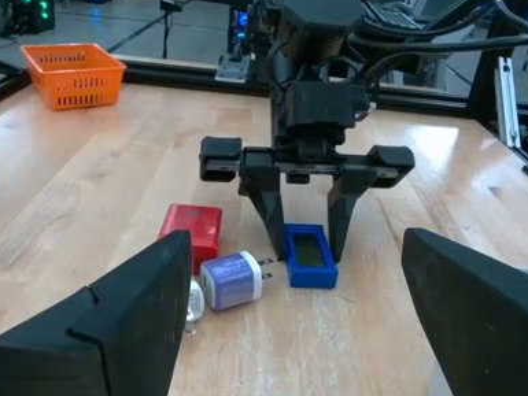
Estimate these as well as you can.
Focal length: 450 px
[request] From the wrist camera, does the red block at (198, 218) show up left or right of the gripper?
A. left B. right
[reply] A
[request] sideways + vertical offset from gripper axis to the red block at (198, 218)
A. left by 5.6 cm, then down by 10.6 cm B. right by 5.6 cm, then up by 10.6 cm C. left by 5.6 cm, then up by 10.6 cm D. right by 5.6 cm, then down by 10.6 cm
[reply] A
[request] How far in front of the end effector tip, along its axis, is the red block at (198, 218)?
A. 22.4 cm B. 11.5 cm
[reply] A
